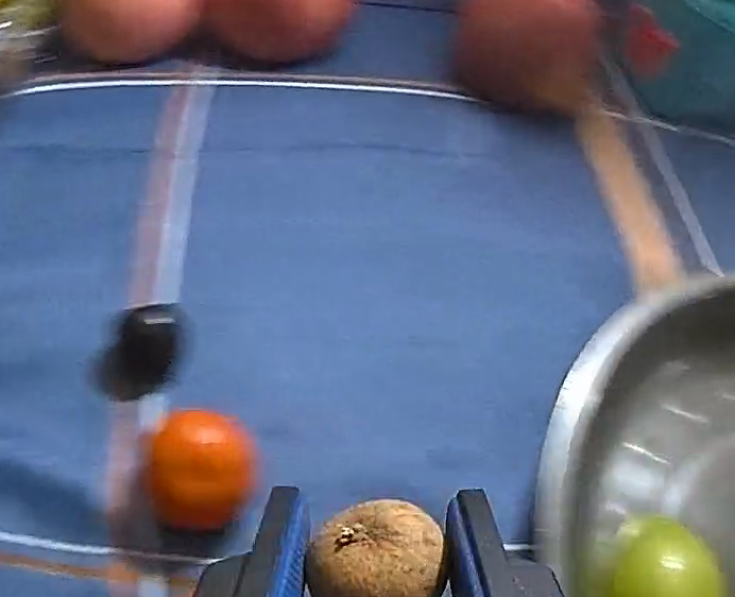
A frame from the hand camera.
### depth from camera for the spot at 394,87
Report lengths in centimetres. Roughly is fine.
32

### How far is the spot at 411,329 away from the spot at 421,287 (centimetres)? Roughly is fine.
2

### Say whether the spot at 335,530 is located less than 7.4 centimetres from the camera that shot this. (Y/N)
N

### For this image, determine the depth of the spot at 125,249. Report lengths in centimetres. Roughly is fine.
25

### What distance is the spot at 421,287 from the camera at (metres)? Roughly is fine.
0.25

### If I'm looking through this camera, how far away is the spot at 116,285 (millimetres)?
238

